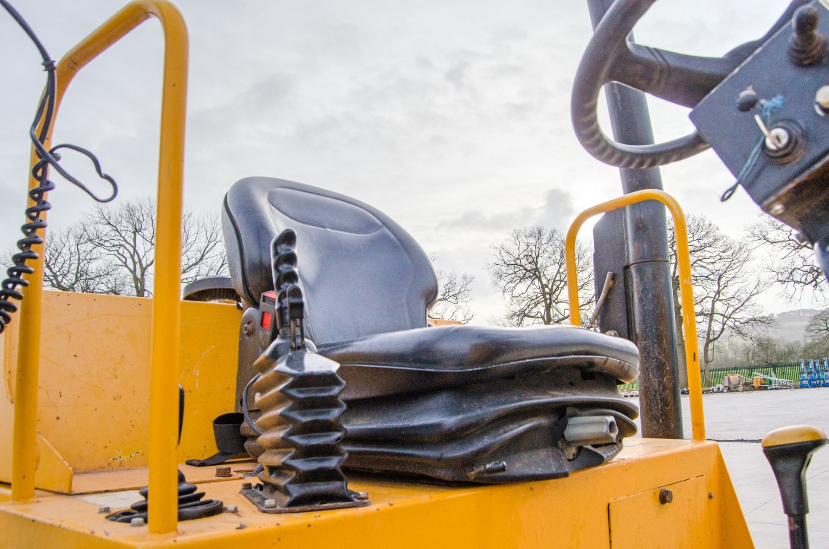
camera range to the black operator seat at (x=421, y=362) (inches): 47
3D dist the black operator seat at (x=421, y=362) to the blue string at (x=758, y=147) (inches): 20
larger camera distance the seat cushion at (x=473, y=356) or the blue string at (x=758, y=147): seat cushion
max dimension of the seat cushion at (x=473, y=356) (inches): 17
max dimension of the yellow painted metal frame at (x=684, y=287) (inches): 21
